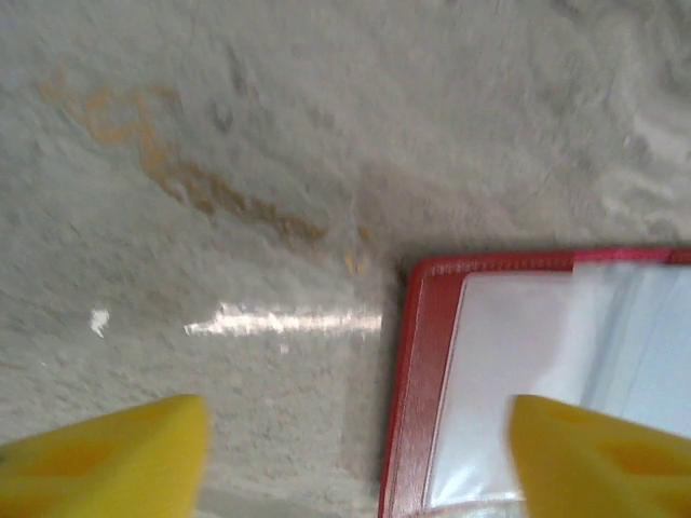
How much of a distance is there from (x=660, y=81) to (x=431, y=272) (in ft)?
0.297

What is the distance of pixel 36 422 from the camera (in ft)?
0.375

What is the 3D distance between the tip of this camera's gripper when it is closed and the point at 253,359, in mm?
44

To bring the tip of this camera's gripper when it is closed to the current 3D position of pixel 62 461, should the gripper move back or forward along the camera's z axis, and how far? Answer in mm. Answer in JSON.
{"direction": "back", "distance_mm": 23}

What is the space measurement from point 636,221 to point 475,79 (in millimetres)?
80

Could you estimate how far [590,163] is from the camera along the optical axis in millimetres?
131

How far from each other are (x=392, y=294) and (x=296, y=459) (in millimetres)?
66

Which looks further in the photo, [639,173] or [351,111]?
[639,173]

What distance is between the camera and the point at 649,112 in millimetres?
130

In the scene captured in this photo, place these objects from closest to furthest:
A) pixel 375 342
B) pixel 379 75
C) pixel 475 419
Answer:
pixel 379 75, pixel 375 342, pixel 475 419

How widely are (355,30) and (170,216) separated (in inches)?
2.51

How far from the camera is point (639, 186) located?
139 mm

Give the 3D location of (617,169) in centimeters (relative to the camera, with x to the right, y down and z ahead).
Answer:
(8.5, -2.9, 13.4)

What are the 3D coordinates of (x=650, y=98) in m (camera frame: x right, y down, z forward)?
(0.092, -0.049, 0.128)

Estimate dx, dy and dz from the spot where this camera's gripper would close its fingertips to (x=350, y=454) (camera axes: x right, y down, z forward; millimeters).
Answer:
(-1, 33, 54)

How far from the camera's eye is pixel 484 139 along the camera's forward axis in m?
0.119

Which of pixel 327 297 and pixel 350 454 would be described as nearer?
pixel 327 297

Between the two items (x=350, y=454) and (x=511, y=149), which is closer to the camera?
(x=511, y=149)

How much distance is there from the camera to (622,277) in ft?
0.485

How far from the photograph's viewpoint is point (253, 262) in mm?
114

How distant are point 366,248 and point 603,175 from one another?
0.263 feet

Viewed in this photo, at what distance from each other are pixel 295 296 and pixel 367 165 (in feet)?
0.137

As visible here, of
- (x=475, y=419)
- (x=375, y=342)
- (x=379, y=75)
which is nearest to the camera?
(x=379, y=75)

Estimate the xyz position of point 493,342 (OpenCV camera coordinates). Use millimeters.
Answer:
(49, 29, 145)

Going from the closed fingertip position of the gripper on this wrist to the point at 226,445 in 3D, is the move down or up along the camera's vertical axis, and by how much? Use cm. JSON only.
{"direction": "down", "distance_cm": 2.3}

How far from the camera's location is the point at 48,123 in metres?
0.092

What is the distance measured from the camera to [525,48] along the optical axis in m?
0.113
